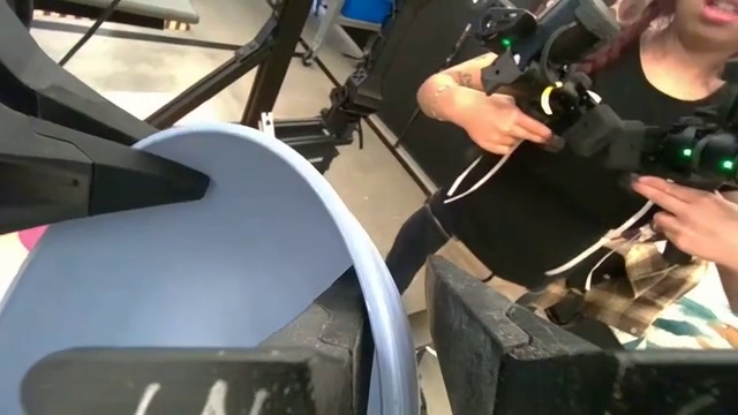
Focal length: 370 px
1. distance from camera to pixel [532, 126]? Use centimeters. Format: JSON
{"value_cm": 54.5}
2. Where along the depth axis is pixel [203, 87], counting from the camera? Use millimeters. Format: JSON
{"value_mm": 532}
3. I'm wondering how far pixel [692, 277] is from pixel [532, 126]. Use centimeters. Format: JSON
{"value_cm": 84.7}
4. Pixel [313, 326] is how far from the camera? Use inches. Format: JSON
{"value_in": 2.5}
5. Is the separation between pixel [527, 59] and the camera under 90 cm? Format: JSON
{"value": true}
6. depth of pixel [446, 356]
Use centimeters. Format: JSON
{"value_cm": 8.7}
